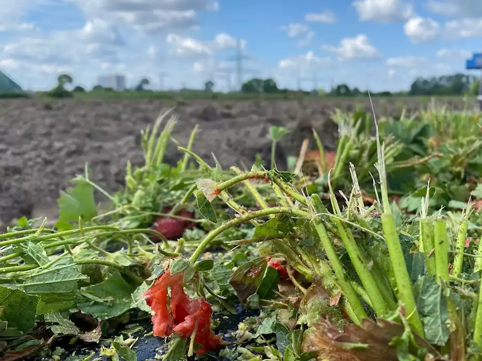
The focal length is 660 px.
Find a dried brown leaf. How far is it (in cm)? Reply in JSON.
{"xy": [362, 336], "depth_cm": 27.9}
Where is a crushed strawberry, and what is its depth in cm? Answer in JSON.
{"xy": [181, 313], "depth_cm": 35.2}
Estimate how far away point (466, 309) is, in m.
0.300
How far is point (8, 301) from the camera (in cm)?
36.6
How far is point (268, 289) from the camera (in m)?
0.439
